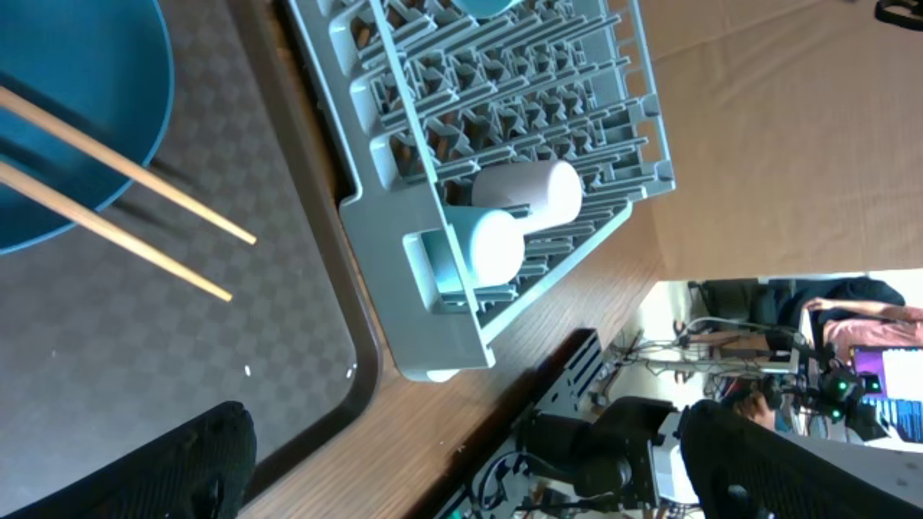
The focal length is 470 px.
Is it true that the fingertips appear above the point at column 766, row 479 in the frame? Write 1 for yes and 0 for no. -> 1
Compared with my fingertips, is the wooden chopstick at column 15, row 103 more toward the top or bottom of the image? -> top
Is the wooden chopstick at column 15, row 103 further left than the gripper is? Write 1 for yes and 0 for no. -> 1
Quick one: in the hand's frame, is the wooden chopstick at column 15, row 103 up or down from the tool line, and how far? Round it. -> up 5cm
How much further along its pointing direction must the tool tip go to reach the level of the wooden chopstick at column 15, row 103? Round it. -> 14cm
